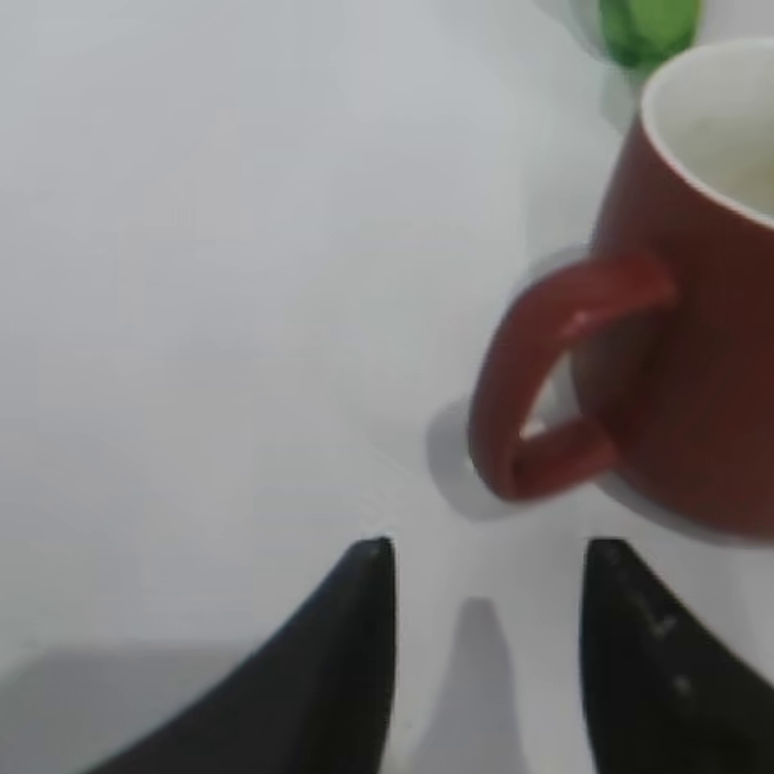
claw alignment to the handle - Right 0.8 in and up 1.3 in
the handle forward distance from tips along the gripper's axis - 1.8 in
